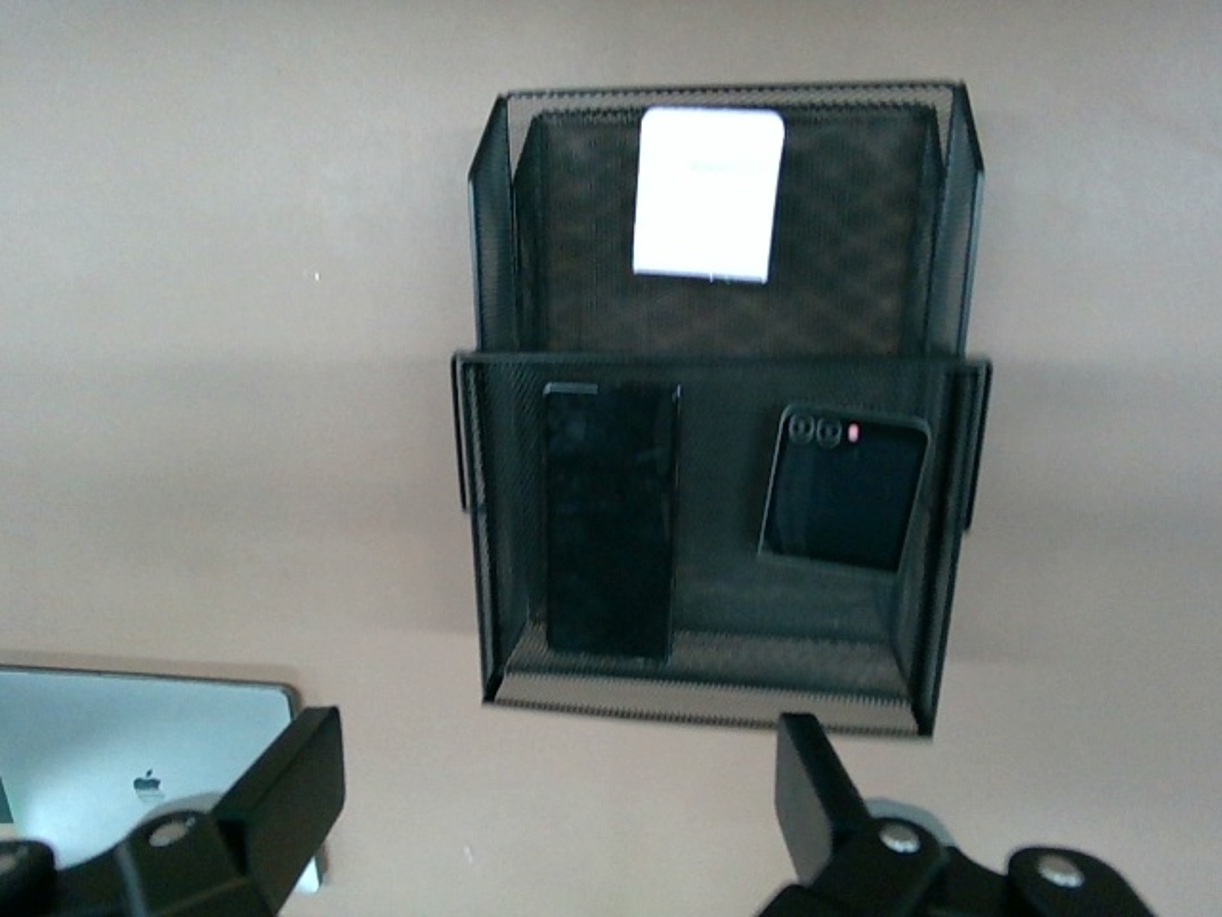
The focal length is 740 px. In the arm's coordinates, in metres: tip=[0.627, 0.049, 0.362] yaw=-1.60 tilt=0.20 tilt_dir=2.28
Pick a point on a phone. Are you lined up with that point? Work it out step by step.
Phone: pixel (613, 434)
Going straight down, the gripper lands at: (657, 464)
Error right in the image ~ -0.022 m
Error up in the image ~ 0.016 m
Image right, in the arm's axes = (cos(yaw), sin(yaw)) = (cos(-1.60), sin(-1.60)) = (-0.029, -1.000)
Image up, in the arm's axes = (-sin(yaw), cos(yaw)) = (1.000, -0.029)
Move = error right * image right + error up * image up = -0.022 * (-0.029, -1.000) + 0.016 * (1.000, -0.029) = (0.017, 0.022) m
New position = tip + move = (0.627, 0.049) + (0.017, 0.022) = (0.644, 0.071) m
Length of the move = sqrt(0.017**2 + 0.022**2) = 0.028 m
Lined up (within 0.02 m)? 0.028 >= 0.02, so no
